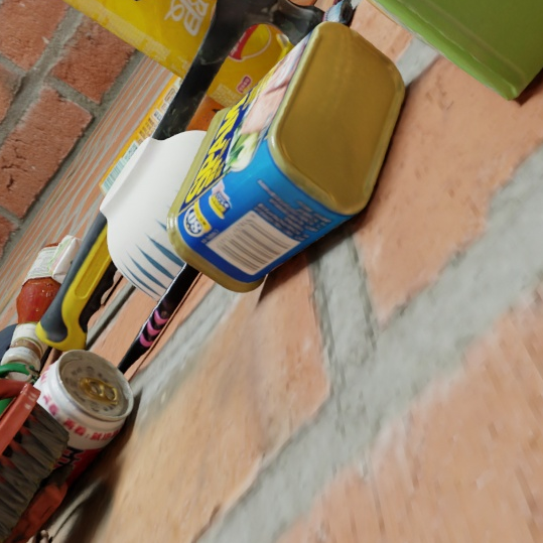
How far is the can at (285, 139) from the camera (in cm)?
41.8
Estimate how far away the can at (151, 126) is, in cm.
80.0
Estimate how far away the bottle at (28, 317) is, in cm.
90.1
